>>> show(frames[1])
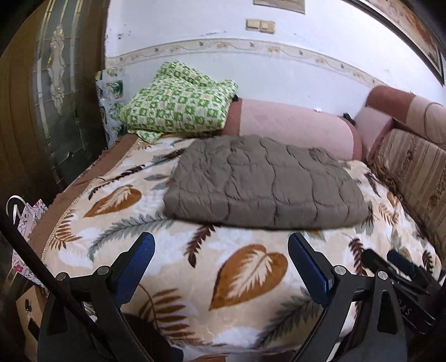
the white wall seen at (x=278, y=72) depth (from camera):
0.808 m
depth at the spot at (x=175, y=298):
0.234 m
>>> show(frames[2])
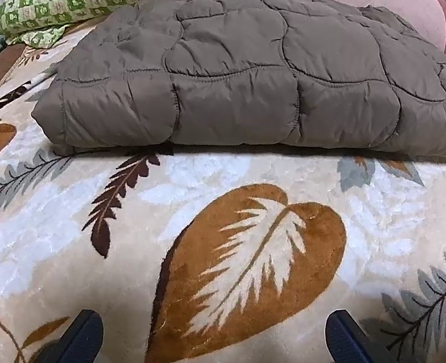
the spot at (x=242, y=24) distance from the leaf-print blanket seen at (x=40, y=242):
0.253 m
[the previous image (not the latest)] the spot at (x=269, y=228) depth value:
0.381 m
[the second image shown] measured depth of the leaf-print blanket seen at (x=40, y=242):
0.194 m
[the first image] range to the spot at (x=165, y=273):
0.267 m
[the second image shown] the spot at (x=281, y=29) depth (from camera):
0.230 m
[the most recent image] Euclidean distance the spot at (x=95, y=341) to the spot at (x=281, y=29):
0.264 m
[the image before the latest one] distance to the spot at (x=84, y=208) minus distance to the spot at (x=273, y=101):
-0.524 m
